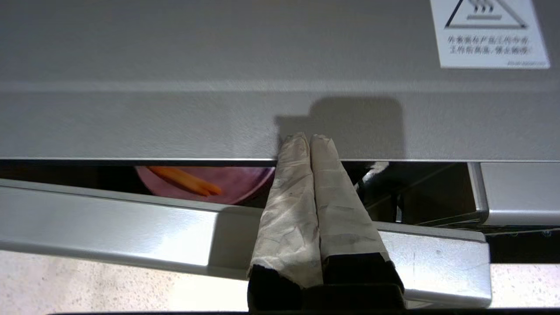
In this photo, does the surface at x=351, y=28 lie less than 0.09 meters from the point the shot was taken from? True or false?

False.

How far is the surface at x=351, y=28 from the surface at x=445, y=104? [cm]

Just about 7.1 centimeters.

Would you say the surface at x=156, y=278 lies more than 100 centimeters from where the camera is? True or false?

False.

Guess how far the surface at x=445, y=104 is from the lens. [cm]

Maybe 15.7 centimeters.

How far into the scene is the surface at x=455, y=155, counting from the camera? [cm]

About 14.7 centimeters.

